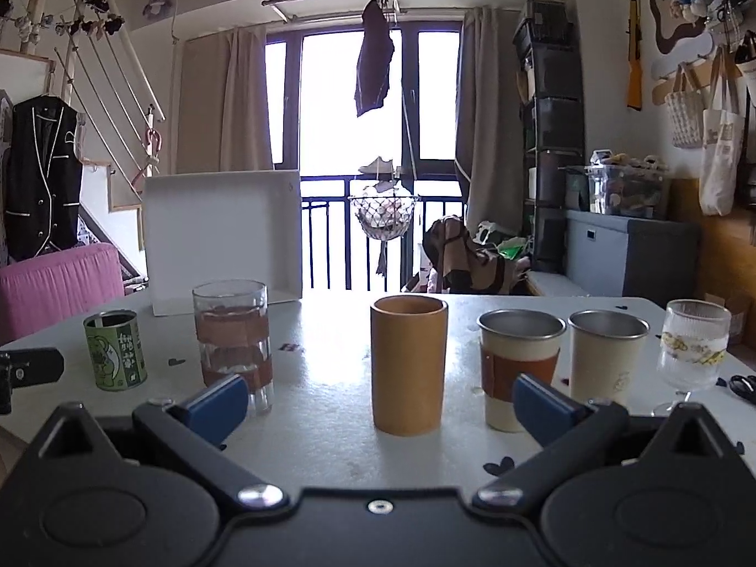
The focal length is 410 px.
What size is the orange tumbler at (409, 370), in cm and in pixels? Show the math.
True size ≈ 13.4 cm
Endpoints: (409, 294), (409, 436)
Size in pixels = 436 - 294 = 142 px
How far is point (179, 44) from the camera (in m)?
2.610
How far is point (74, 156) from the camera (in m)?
1.395
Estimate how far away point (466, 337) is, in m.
0.615
